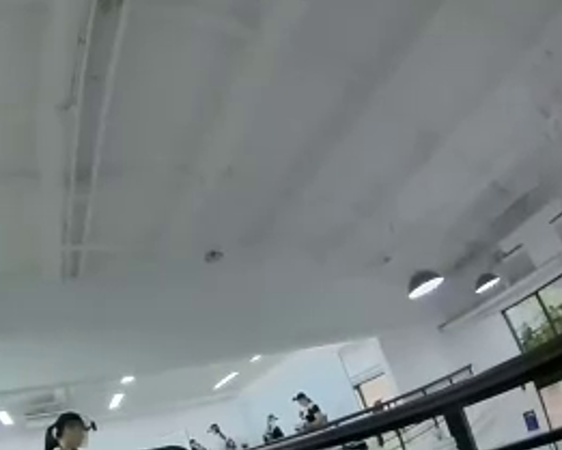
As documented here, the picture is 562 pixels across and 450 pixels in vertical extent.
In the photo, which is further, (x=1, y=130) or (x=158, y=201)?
(x=158, y=201)

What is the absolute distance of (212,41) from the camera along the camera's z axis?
244.9cm

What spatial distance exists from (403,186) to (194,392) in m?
4.470

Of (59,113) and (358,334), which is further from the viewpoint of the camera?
(358,334)

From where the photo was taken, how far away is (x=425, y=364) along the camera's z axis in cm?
564.2

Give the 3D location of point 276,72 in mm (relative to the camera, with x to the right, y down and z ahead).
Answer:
(11, -1304, 2898)

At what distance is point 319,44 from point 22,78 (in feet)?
7.534

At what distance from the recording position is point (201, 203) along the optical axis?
3603 millimetres

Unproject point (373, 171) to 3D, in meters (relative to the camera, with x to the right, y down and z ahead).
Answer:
(1.186, -0.704, 4.493)

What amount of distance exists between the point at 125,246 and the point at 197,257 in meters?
1.084

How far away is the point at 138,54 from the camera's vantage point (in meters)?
2.220

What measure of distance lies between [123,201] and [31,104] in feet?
4.409

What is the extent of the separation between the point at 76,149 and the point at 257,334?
2990 millimetres

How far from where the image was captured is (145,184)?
3.057m

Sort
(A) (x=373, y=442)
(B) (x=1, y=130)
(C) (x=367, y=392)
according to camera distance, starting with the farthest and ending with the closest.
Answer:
(C) (x=367, y=392) → (B) (x=1, y=130) → (A) (x=373, y=442)

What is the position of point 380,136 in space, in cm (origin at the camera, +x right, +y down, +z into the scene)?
(115.1, -103.2, 405.1)

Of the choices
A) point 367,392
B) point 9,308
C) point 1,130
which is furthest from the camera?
point 367,392

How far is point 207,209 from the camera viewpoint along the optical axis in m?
3.716

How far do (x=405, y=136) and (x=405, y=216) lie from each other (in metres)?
1.400

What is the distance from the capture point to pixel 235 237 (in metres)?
4.381

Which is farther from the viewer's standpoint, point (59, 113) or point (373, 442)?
point (59, 113)

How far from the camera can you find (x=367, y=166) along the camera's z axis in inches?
172.92

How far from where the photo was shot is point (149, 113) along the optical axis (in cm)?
258.2
